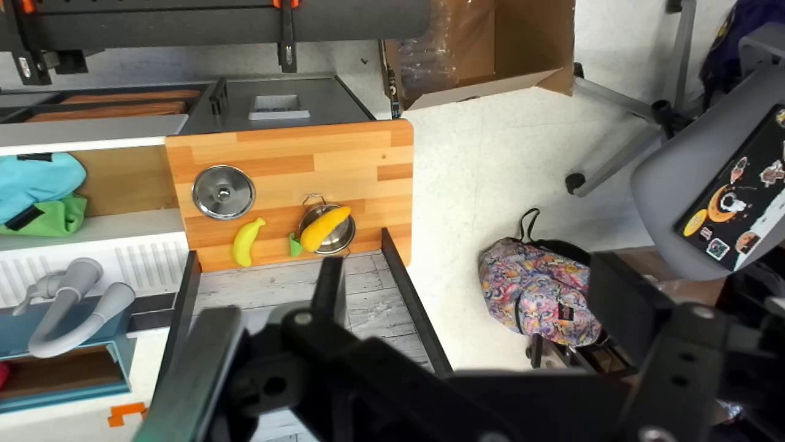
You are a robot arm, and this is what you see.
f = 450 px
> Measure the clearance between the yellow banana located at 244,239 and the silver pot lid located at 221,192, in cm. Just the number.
2.0
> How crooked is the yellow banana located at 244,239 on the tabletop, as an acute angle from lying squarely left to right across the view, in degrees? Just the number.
67
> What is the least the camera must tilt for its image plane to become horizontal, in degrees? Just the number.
31
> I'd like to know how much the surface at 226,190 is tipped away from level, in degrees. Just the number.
2
